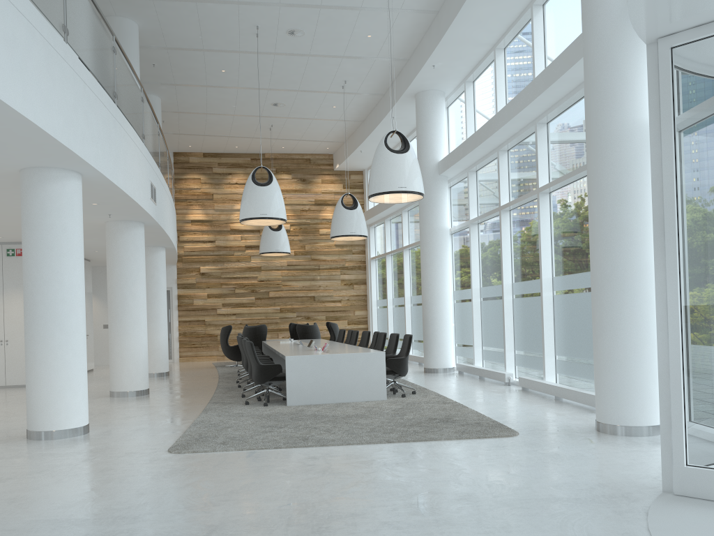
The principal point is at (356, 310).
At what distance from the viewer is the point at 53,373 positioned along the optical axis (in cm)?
703

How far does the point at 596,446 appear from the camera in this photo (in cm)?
580

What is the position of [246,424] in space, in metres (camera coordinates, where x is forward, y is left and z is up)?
(7.53, 1.35, -1.39)

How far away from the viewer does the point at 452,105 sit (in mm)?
14084

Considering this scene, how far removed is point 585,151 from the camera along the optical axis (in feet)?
28.0

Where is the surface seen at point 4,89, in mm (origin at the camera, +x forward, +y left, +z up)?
(4981, 2840, 1780)

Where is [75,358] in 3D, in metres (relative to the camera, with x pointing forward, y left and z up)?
(7.19, 3.27, -0.55)

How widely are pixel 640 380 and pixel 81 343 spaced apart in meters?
6.18

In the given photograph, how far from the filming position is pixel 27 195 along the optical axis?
23.1 ft

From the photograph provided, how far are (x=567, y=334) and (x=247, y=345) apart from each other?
477 centimetres

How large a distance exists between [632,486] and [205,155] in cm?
1804

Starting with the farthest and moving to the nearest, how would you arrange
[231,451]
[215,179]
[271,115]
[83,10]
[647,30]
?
[215,179], [271,115], [83,10], [231,451], [647,30]

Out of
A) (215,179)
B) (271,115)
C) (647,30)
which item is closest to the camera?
(647,30)

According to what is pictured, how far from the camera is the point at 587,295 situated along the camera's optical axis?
8.58 m

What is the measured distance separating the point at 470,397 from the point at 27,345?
19.8 feet

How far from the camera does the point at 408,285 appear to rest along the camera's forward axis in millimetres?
17440

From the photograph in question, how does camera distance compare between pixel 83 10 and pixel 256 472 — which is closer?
pixel 256 472

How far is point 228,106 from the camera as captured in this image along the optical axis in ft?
51.4

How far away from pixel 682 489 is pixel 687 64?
2858 mm

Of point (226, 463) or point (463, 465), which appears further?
point (226, 463)

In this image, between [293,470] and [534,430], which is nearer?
[293,470]

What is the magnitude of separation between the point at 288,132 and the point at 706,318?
15479mm

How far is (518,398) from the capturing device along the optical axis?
9091 millimetres
